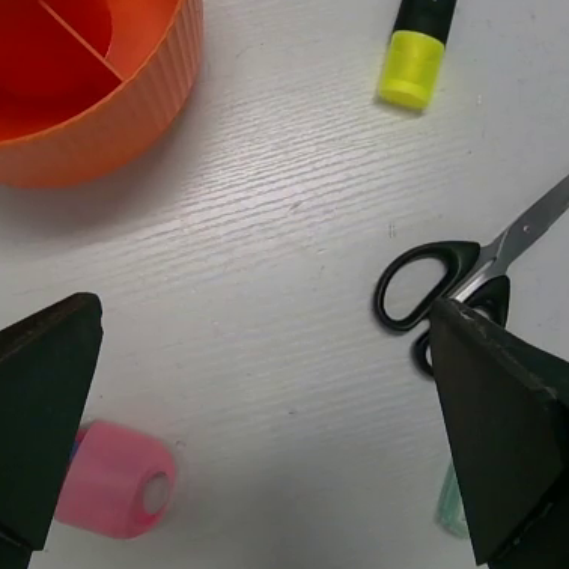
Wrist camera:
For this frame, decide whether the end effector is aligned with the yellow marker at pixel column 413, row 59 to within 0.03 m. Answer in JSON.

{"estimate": false}

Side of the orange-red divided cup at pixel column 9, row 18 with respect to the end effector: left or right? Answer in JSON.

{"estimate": "left"}

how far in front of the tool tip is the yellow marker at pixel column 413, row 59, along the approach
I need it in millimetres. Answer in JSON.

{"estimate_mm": 168}

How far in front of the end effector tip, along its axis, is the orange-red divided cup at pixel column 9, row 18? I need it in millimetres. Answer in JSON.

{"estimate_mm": 105}

